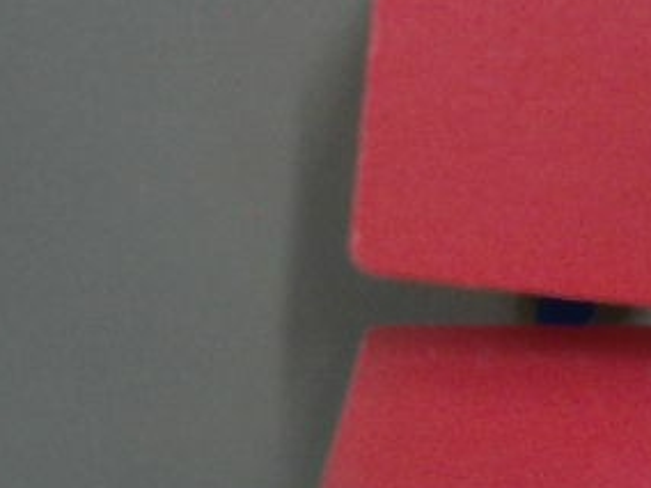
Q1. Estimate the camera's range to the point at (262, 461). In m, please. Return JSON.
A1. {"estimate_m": 0.191}

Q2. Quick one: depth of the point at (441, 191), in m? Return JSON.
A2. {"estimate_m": 0.127}

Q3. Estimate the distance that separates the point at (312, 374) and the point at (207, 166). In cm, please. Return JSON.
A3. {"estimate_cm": 4.0}

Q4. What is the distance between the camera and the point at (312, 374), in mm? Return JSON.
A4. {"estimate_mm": 187}

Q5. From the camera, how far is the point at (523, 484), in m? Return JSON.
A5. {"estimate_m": 0.113}

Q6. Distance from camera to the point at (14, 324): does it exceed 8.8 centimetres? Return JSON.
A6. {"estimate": true}

